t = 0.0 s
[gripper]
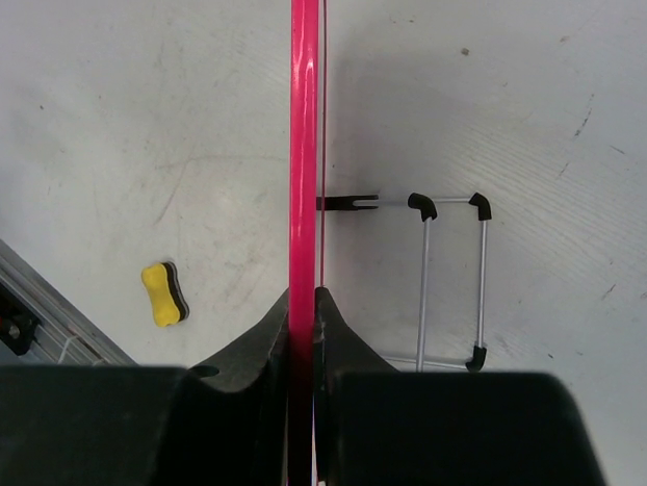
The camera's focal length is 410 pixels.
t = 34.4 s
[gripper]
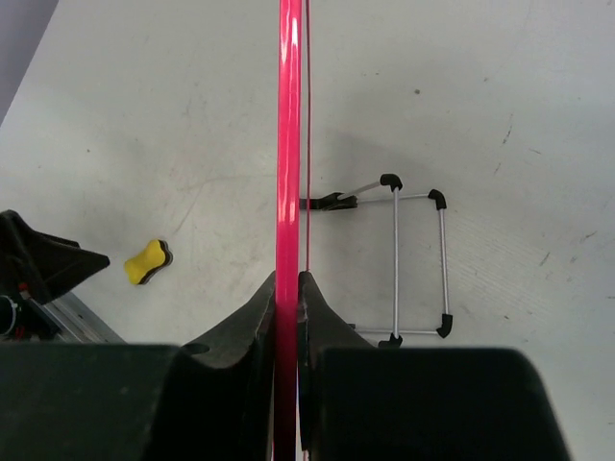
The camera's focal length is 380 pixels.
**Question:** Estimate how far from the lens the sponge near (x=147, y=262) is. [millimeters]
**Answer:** I'd estimate 527 mm.

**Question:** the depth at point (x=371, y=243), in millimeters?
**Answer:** Looks like 435 mm.

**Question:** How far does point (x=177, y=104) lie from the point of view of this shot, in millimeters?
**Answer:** About 567 mm from the camera.

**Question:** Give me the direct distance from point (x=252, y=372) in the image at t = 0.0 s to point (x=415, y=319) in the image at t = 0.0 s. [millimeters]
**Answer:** Best guess: 325 mm.

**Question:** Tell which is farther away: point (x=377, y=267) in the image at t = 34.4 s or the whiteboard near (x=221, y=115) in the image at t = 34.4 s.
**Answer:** The whiteboard near (x=221, y=115) in the image at t = 34.4 s is further away.

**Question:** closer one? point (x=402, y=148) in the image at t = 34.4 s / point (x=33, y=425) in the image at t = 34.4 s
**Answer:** Point (x=33, y=425) in the image at t = 34.4 s, it seems.

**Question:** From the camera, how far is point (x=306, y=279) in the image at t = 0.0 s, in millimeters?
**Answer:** Somewhere near 99 mm.

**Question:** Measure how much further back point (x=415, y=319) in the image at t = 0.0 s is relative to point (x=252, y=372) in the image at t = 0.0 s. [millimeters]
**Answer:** It's 306 mm deeper.

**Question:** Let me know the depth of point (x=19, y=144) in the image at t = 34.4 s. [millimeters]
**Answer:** Its depth is about 692 mm.

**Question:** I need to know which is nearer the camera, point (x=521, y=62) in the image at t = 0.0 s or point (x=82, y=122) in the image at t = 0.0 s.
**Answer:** Looks like point (x=521, y=62) in the image at t = 0.0 s.

